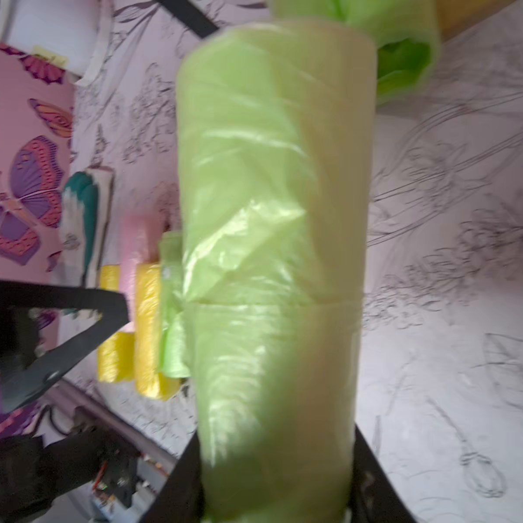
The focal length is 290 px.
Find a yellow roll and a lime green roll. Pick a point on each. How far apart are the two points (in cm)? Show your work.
Yellow roll: at (154, 384), depth ≈ 31.0 cm
Lime green roll: at (276, 86), depth ≈ 6.0 cm
Offset in the image plane ≈ 20.3 cm
Depth offset = 31.0 - 6.0 = 25.0 cm
Total distance = √(offset in the image plane² + depth offset²) = √(20.3² + 25.0²) = 32.2 cm
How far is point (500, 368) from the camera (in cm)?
16.8
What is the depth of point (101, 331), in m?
0.156
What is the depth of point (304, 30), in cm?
5.8
